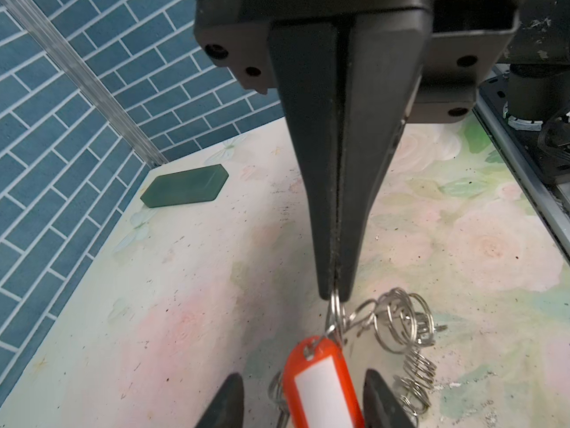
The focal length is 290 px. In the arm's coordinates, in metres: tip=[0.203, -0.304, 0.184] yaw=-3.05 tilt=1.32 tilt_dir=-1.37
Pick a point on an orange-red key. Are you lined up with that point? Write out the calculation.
Orange-red key: at (320, 390)
Spot straight below the gripper: (296, 384)
Gap right in the image ≈ 0.010 m
Gap up in the image ≈ -0.005 m
Image right, in the arm's axes = (cos(yaw), sin(yaw)) = (cos(-3.05), sin(-3.05)) = (-0.996, -0.091)
Image up, in the arm's axes = (-sin(yaw), cos(yaw)) = (0.091, -0.996)
Move = gap right × image right + gap up × image up = 0.010 × (-0.996, -0.091) + (-0.005) × (0.091, -0.996) = (-0.010, 0.004) m
New position = tip + move = (0.203, -0.304) + (-0.010, 0.004) = (0.193, -0.300) m
Distance to move = √((-0.010)² + 0.004²) = 0.011 m
Lined up (within 0.02 m)? 0.011 < 0.02, so yes
